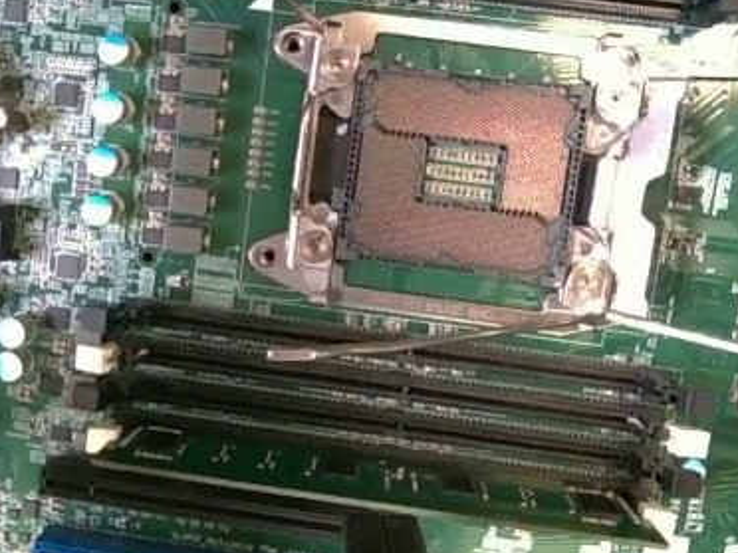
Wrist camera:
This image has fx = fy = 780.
[request] Find the ram. Give the pixel, then the depth in mm.
[reply] (366, 470), 203 mm
[request] Guess how far the CPU socket seen at (461, 169) is from the lens. No need to be exact.
[reply] Approximately 204 mm.
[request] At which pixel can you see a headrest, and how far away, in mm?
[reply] No headrest in view, so I can't say.
